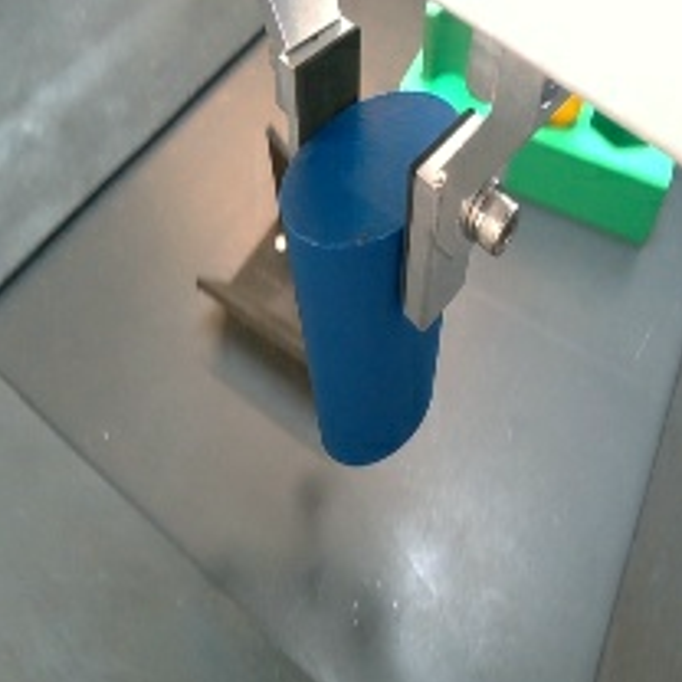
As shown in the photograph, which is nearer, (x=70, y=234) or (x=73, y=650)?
(x=73, y=650)

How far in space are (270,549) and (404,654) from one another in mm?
97

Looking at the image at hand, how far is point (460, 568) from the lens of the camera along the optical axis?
31.8cm

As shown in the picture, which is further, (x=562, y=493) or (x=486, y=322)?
(x=486, y=322)

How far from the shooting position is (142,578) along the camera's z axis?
0.295 meters

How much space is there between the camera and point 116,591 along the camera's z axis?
28.2 centimetres

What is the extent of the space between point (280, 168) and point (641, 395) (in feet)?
0.992

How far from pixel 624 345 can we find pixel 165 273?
0.376 m

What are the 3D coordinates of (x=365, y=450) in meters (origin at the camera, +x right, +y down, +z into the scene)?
(0.009, 0.030, 0.187)

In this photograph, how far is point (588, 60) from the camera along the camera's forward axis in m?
0.065

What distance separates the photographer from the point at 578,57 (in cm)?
6.6

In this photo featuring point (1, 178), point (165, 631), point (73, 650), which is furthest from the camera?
point (1, 178)

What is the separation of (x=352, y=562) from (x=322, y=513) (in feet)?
0.104

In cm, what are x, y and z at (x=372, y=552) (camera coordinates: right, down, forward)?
(2.0, 10.1, 32.7)

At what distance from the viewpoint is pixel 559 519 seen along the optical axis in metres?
0.327

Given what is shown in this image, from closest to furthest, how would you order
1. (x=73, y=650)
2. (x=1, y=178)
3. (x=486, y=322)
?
(x=73, y=650)
(x=486, y=322)
(x=1, y=178)

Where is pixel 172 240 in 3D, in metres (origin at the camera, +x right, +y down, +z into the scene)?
(-0.152, -0.068, 0.464)

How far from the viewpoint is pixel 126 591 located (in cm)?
28.4

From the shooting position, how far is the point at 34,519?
0.980 ft

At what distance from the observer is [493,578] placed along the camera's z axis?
314 mm

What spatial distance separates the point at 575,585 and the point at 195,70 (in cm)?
51.3

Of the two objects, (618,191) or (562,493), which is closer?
(562,493)

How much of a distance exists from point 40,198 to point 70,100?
7.9 cm
